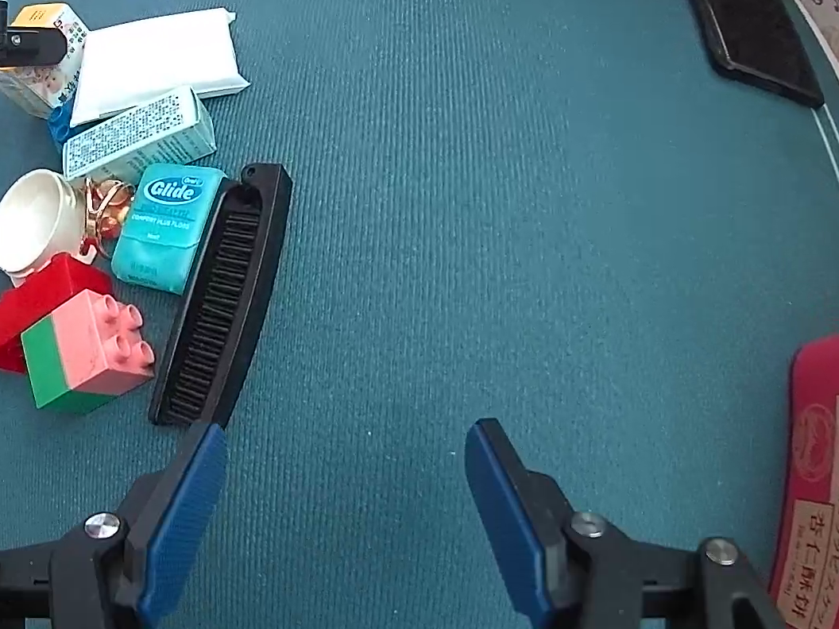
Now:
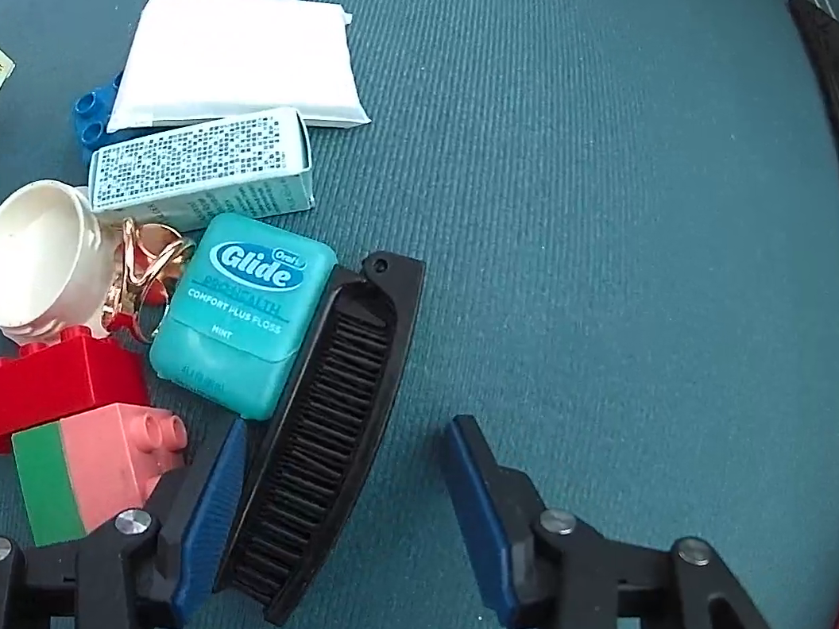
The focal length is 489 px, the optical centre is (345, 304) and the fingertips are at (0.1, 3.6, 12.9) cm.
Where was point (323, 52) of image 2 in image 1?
[210, 44]
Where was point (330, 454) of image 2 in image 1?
[225, 302]
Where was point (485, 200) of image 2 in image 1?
[341, 120]
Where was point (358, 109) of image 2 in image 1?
[238, 77]
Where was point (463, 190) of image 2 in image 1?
[323, 116]
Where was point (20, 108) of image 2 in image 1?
[11, 127]
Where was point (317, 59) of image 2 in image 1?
[205, 50]
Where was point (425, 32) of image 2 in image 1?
[294, 11]
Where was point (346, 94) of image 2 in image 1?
[229, 70]
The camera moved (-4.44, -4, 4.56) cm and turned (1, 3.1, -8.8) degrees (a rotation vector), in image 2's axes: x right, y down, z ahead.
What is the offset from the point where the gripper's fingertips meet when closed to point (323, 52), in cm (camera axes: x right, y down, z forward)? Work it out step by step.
Match in image 1: (210, 44)
Lens distortion: too large to triangulate
Estimated depth ≈ 14.1 cm
Right of the camera ≈ -0.7 cm
Down from the camera ≈ -8.1 cm
From the fingertips = (right, down, depth) - fingertips = (-0.7, -8.1, 14.1) - (0.1, 3.6, 12.9) = (-0.8, -11.7, 1.2) cm
Between the fingers? no
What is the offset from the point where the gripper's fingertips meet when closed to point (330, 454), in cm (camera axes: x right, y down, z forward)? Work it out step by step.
Match in image 1: (225, 302)
Lens distortion: small
With the camera's turn undone = (225, 302) rotated by (-1, -3.1, 8.8) degrees = (198, 290)
Shift in y = 290 - 454 = -164 px
Pixels from centre = 290 - 304 = -14 px
Depth = (focal length × move down - pixels from centre × move ahead) / shift = (489 × (-4) - (-14) × 4.56) / (-164) = (-1956 - (-63.84)) / (-164) = -1892.16 / (-164) = 11.5 cm
Right of the camera = (x - centre x) × depth / focal length = (330 - 345) × 11.5 / 489 = -0.4 cm
Down from the camera = (y - centre y) × depth / focal length = (454 - 304) × 11.5 / 489 = 3.5 cm
From the fingertips = (right, down, depth) - fingertips = (-0.4, 3.5, 11.5) - (0.1, 3.6, 12.9) = (-0.5, -0.1, -1.4) cm
Between the fingers? yes
